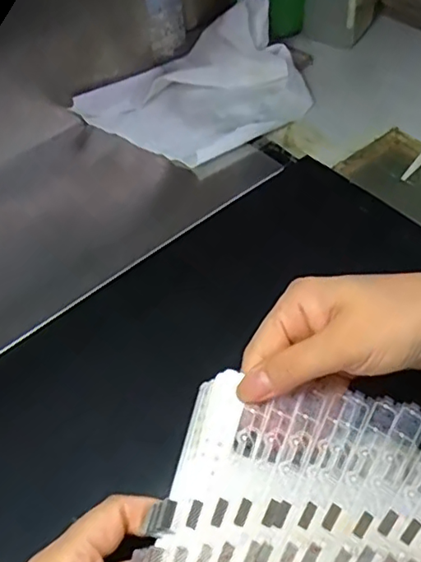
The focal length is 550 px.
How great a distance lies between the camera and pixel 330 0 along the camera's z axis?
514 mm

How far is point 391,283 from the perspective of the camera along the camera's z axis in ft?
0.889

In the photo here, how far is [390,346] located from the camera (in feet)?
0.845

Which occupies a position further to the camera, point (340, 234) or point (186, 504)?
point (340, 234)

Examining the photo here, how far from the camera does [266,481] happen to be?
259 mm

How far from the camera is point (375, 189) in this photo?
0.416 m

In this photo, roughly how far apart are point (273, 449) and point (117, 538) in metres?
0.082

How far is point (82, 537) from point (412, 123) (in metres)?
0.406

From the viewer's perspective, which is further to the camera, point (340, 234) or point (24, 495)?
point (24, 495)

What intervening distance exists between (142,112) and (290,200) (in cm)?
16.5

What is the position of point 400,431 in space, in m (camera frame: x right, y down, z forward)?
(0.096, 0.076, 0.277)

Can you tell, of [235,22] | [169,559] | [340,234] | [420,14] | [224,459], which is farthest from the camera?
[420,14]

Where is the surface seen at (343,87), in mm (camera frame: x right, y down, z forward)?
(123, -179, 505)

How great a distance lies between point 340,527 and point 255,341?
0.315 feet

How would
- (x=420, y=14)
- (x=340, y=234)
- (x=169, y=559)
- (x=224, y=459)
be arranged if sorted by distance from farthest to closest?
(x=420, y=14), (x=340, y=234), (x=224, y=459), (x=169, y=559)

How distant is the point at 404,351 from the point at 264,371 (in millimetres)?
68

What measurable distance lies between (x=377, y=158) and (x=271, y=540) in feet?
1.012

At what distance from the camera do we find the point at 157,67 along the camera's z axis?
1.697 ft

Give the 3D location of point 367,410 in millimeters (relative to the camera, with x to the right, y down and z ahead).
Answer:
(80, 66, 282)

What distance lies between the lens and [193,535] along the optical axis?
0.245 m

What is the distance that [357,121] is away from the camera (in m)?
0.479

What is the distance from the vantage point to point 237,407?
0.278 m

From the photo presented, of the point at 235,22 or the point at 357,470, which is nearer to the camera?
the point at 357,470
